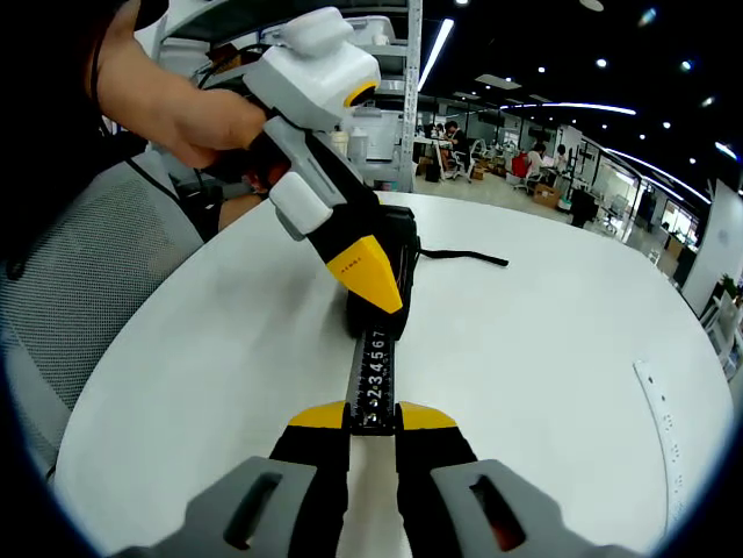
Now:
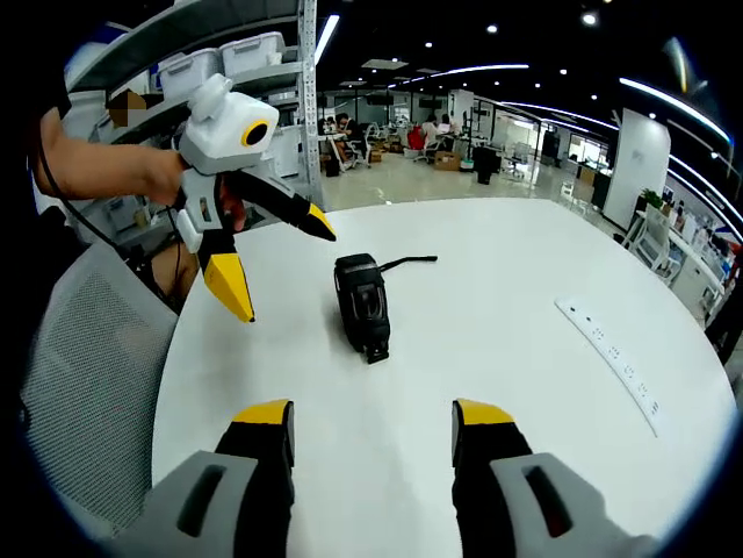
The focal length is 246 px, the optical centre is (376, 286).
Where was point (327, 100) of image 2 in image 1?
[439, 107]
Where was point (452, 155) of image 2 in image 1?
[552, 190]
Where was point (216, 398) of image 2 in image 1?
[181, 325]
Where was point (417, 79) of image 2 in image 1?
[529, 105]
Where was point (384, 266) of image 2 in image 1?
[440, 253]
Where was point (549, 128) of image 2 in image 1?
[648, 188]
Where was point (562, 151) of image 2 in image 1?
[656, 216]
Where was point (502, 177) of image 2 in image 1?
[595, 227]
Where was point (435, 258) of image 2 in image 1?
[504, 263]
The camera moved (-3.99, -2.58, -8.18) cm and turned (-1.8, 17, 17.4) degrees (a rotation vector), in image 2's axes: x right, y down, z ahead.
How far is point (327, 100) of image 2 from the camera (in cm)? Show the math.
Match in image 1: (439, 107)
Lens distortion: too large to triangulate
Depth ≈ 451.4 cm
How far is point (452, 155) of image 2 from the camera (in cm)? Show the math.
Match in image 1: (552, 190)
Lens distortion: too large to triangulate
Depth ≈ 402.3 cm
